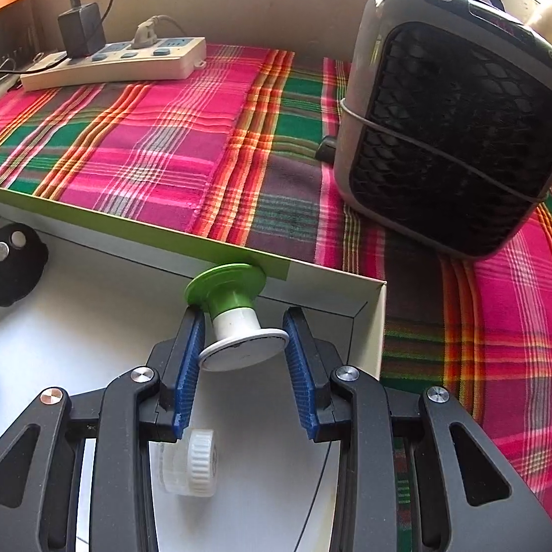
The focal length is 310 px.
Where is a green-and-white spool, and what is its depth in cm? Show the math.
Position in the image: (227, 290)
Edge pixels: (225, 265), (247, 366)
Apparent size = √((247 − 225)² + (366 − 265)²) = 103 px
Actual size ≈ 3.8 cm
Depth = focal length × actual size ÷ apparent size = 310 × 3.8 ÷ 103 = 11.4 cm
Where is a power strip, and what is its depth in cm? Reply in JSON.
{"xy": [172, 59], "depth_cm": 25.8}
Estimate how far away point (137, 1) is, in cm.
34.5
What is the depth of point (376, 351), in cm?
9.1
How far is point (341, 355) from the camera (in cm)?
12.0
